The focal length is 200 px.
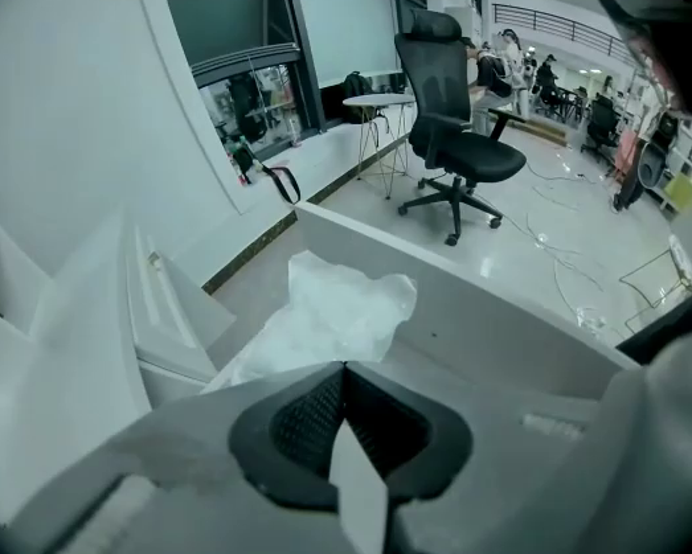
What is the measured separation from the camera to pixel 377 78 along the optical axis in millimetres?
1618

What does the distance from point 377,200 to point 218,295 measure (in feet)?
4.02

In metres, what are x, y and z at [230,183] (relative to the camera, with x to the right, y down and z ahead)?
(-0.589, -0.476, 0.865)

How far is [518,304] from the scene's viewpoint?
113 mm

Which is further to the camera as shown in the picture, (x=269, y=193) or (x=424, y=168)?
(x=424, y=168)

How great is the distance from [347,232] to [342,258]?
0.04 meters

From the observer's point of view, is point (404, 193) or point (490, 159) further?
point (404, 193)

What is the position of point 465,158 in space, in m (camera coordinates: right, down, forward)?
(0.529, -0.511, 0.718)

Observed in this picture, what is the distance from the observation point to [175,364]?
0.17m

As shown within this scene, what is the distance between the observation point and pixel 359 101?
3.139 ft

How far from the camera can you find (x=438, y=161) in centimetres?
82.1

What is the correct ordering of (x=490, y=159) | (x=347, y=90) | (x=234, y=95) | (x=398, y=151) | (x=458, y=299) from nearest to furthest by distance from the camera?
(x=458, y=299) → (x=490, y=159) → (x=234, y=95) → (x=347, y=90) → (x=398, y=151)

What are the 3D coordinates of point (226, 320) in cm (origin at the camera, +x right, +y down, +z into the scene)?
(-59.1, 22.7, 90.1)

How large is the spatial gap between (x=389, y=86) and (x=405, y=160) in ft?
3.98

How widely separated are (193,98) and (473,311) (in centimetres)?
112.7

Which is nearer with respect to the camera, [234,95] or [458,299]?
[458,299]

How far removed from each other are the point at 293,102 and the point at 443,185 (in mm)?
1291

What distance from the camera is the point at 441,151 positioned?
77.7 cm

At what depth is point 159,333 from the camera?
18.4 centimetres

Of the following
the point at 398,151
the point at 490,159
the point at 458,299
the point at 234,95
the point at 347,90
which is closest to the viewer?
the point at 458,299

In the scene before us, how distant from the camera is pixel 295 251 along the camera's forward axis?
1.18 meters

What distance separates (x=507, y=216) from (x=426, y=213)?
1.937 feet

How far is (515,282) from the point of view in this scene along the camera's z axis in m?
0.87
